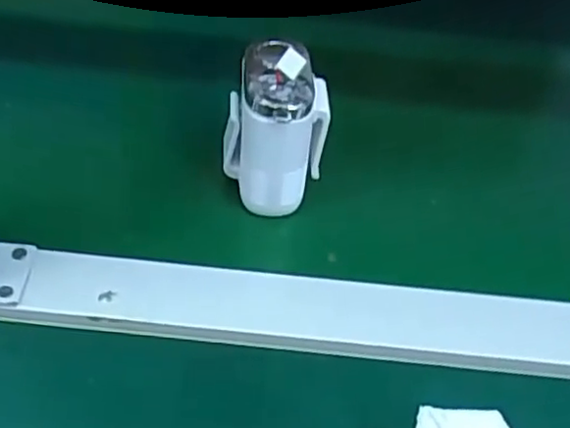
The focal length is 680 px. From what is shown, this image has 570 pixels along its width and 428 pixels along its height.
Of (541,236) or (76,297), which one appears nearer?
(76,297)

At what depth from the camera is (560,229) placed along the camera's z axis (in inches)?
26.17

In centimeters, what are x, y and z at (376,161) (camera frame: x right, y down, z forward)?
(10.6, -6.1, 78.8)

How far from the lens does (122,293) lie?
346 millimetres

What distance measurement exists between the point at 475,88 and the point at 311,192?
217 millimetres

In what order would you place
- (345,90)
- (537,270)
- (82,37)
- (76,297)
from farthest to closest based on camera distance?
(345,90) > (537,270) > (82,37) > (76,297)

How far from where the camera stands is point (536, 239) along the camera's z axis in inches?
26.44

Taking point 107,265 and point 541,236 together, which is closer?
point 107,265

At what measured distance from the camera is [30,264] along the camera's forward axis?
13.91 inches

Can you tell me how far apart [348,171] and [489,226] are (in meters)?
0.17

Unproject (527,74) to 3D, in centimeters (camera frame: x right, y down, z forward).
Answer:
(26.7, -15.4, 75.0)

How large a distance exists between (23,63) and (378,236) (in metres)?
0.41

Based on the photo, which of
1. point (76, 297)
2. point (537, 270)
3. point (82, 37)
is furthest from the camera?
point (537, 270)

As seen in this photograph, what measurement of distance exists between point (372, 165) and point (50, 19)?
401mm

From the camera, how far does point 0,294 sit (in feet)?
1.11

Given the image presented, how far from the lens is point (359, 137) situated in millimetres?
783

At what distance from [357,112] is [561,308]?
1.463 feet

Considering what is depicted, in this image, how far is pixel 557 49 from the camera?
28.95 inches

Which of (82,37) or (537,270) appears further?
(537,270)

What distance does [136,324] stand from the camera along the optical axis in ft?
1.12

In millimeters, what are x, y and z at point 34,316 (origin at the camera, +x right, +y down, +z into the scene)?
(-124, 51, 334)

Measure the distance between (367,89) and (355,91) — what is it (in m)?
0.01

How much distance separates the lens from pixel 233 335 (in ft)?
1.13
